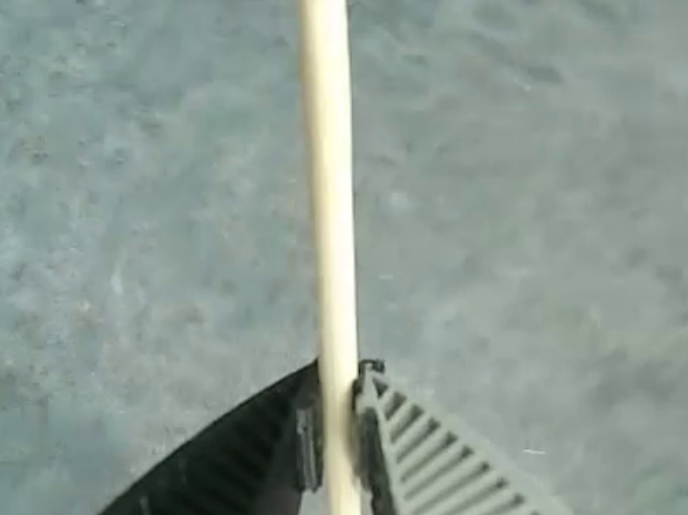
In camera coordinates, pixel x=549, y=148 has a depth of 8.9 inches.
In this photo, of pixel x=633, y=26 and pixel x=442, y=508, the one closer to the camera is pixel x=442, y=508.
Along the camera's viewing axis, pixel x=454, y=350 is 9.7 inches out.
